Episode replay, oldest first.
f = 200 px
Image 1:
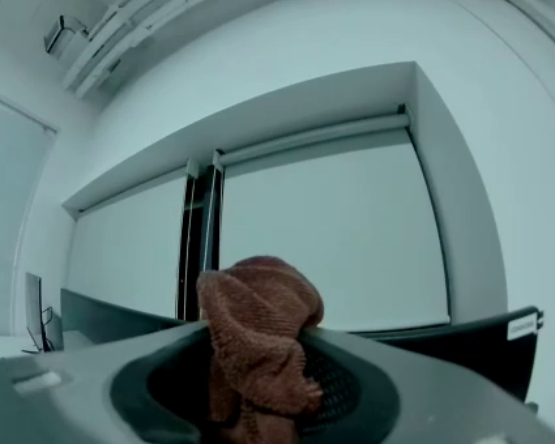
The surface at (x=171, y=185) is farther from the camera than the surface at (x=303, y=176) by 5.7 in.
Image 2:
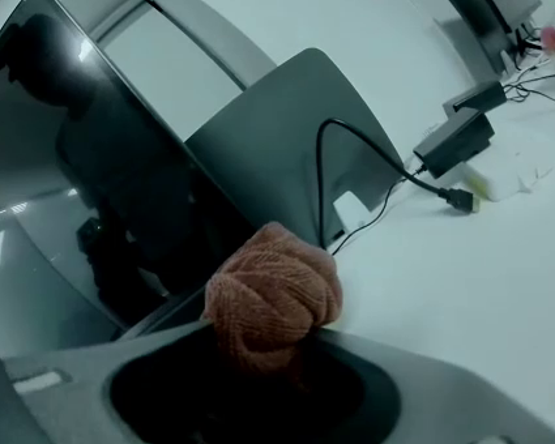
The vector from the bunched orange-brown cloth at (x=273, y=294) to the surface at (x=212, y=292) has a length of 1.2 in.
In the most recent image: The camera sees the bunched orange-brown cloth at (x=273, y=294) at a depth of 3.7 in.
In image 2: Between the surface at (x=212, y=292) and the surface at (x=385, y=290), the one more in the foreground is the surface at (x=212, y=292).
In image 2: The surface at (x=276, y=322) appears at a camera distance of 3.5 in.
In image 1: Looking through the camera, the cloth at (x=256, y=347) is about 3.0 in away.
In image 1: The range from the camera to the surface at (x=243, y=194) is 27.9 in.
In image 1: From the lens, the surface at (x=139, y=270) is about 28.6 in away.
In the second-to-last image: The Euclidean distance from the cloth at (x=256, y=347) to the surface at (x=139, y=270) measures 35.2 in.
